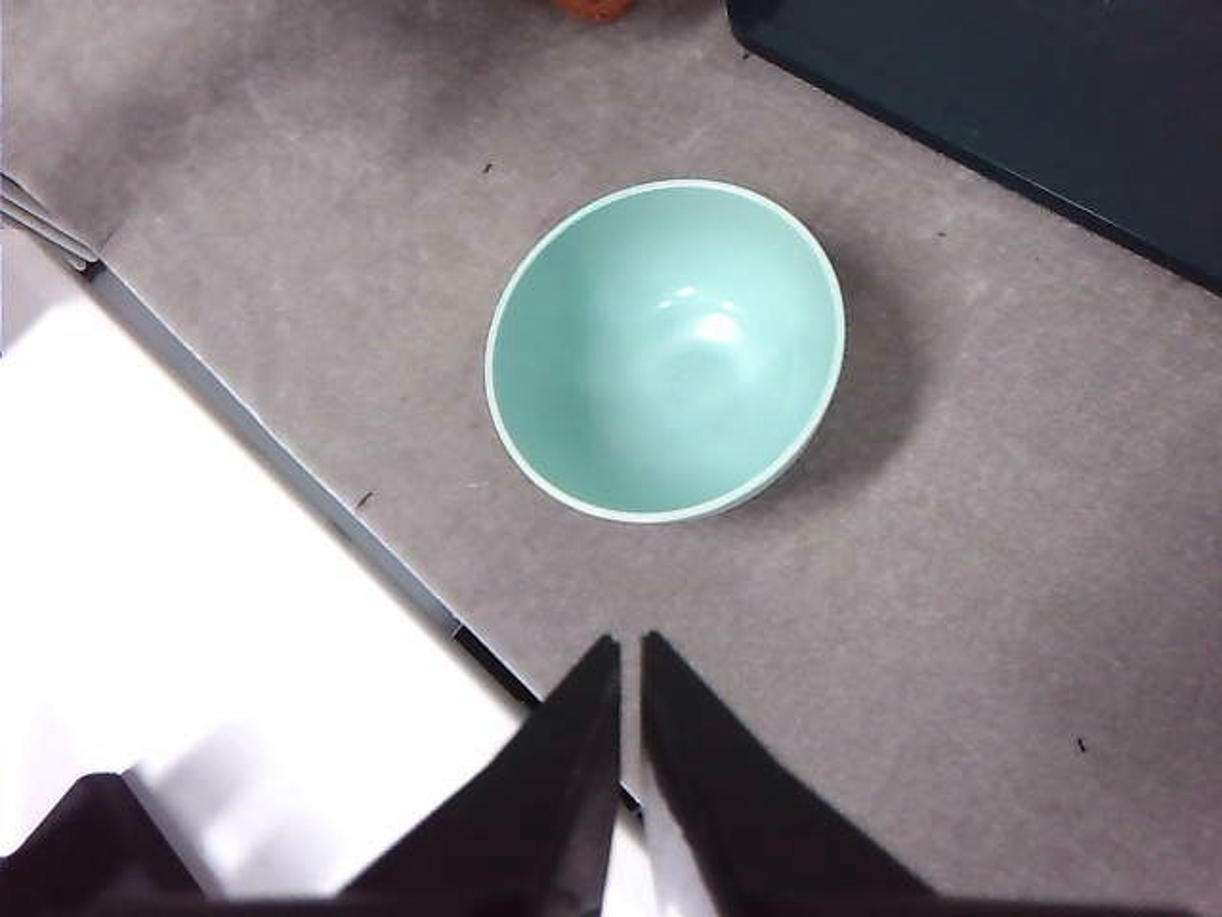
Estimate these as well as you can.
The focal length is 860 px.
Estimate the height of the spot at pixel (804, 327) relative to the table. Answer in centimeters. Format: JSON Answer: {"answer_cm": 2.0}
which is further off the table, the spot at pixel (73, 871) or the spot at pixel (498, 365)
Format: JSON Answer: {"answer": "spot at pixel (498, 365)"}
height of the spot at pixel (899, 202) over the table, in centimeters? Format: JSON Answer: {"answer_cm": 0.0}
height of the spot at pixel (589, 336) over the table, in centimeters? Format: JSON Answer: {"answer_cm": 1.6}
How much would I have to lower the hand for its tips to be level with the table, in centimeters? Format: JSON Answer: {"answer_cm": 18.2}
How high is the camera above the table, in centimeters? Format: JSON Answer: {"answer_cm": 30.4}
